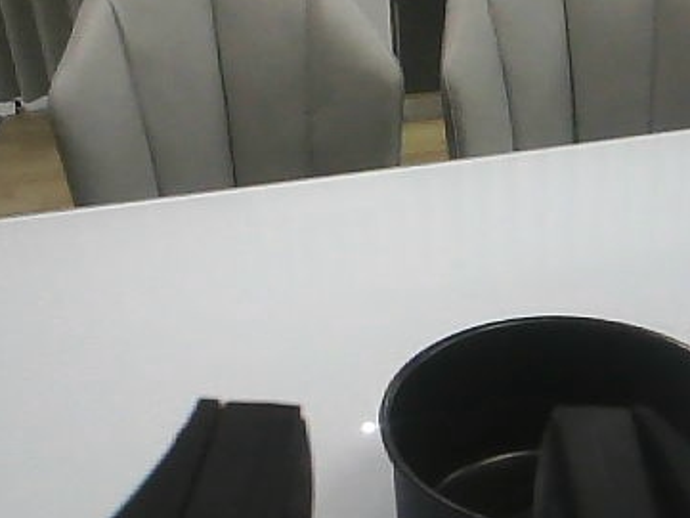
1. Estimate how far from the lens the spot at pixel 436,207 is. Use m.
approx. 0.862 meters
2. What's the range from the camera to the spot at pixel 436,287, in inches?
approx. 28.4 inches
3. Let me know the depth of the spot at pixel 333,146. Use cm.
approx. 135.8 centimeters
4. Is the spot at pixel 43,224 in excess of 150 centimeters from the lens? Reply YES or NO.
NO
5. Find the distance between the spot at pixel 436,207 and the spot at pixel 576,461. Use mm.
approx. 766 millimeters
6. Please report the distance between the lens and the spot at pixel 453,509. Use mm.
approx. 372 millimeters
